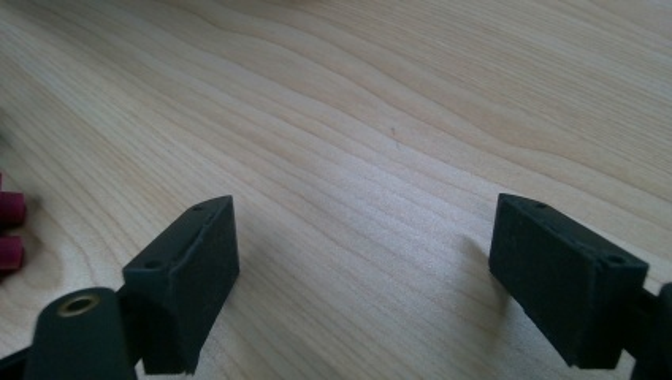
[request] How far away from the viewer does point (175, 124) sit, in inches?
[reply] roughly 5.0 inches
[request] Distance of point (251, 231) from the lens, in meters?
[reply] roughly 0.107 meters
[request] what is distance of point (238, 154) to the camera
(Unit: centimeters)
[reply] roughly 12.1 centimeters
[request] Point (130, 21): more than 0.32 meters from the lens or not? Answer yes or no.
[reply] no
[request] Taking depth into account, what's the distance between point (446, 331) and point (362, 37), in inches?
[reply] roughly 4.9 inches
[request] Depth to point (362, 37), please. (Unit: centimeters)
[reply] roughly 15.3 centimeters
